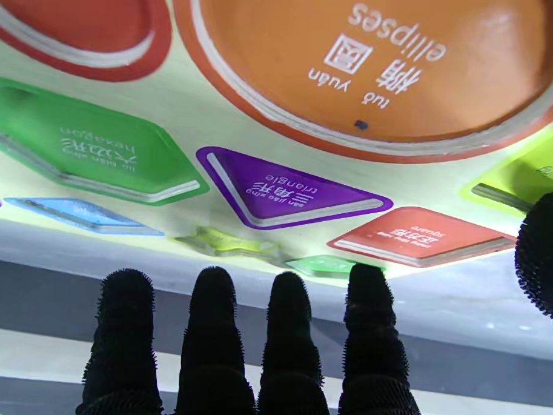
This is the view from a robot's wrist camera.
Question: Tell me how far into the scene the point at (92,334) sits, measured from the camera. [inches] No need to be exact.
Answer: It's about 13 inches away.

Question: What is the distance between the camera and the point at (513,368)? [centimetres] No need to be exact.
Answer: 62 centimetres or so.

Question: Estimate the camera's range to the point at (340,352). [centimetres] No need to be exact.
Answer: 45 centimetres from the camera.

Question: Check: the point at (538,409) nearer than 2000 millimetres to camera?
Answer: Yes.

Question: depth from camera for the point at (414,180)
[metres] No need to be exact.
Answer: The camera is 0.08 metres from the point at (414,180).

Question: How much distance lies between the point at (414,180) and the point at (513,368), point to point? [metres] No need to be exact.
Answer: It's about 0.76 metres.

